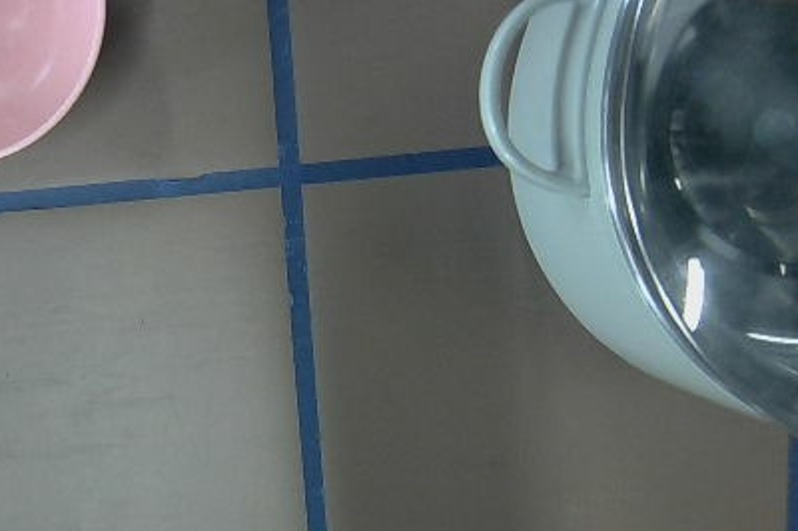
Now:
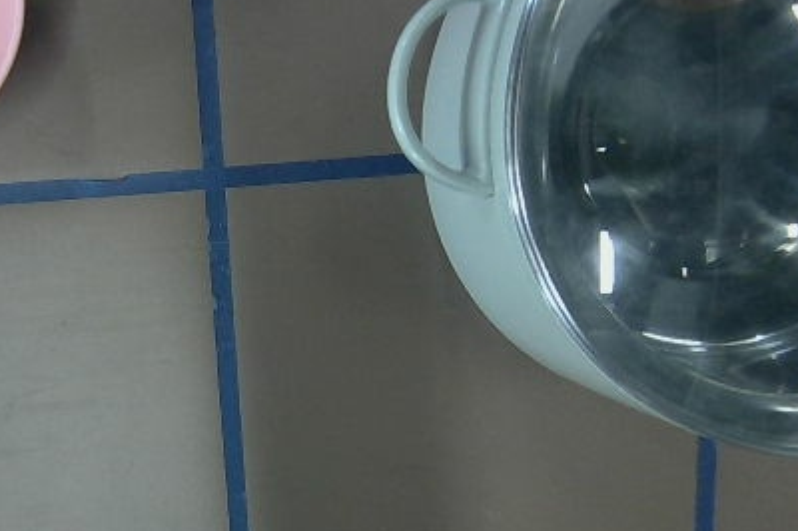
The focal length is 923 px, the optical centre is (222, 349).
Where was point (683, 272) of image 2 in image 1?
[781, 269]
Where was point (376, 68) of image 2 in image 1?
[455, 66]
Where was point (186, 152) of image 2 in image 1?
[262, 151]
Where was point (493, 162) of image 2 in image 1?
[589, 162]
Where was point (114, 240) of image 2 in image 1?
[192, 239]
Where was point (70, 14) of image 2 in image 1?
[149, 17]
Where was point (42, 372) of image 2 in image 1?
[122, 370]
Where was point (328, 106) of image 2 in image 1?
[406, 102]
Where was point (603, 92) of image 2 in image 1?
[691, 82]
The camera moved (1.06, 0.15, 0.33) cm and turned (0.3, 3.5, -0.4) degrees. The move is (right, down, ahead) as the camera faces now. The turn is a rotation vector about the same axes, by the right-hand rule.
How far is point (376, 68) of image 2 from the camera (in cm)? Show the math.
In image 1: (455, 66)
Lens distortion: small
With the camera's turn undone = (455, 66) rotated by (-0.3, -3.5, 0.4) degrees = (397, 76)
Disparity in x = 397 - 376 = 21 px
Pixels from centre = 397 - 222 = 175 px
Depth = (focal length * move right - pixels from centre * move ahead) / disparity = (923 * 1.06 - 175 * 0.33) / 21 = (978.38 - 57.75) / 21 = 920.63 / 21 = 43.8 cm
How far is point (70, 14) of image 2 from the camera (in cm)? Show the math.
In image 1: (149, 17)
Lens distortion: small
With the camera's turn undone = (149, 17) rotated by (-0.3, -3.5, 0.4) degrees = (94, 20)
Disparity in x = 94 - 70 = 24 px
Pixels from centre = 94 - 222 = -128 px
Depth = (focal length * move right - pixels from centre * move ahead) / disparity = (923 * 1.06 - (-128) * 0.33) / 24 = (978.38 - (-42.24)) / 24 = 1020.62 / 24 = 42.5 cm
